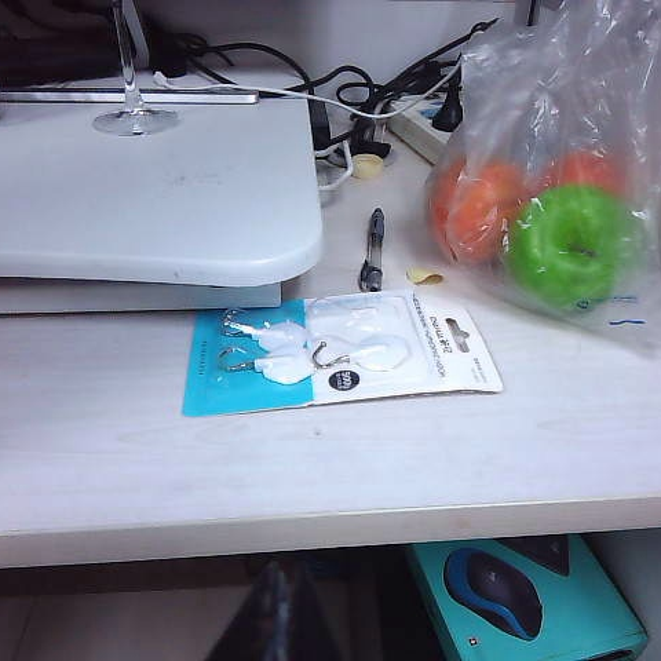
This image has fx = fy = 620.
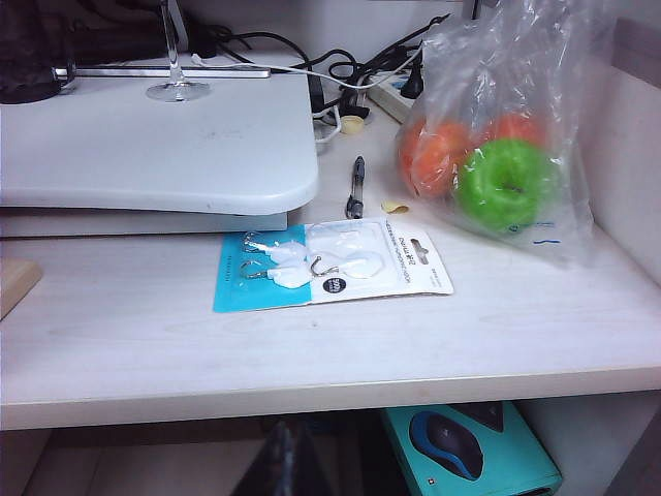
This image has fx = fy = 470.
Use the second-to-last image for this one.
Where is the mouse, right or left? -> right
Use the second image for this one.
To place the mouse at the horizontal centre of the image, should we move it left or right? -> left
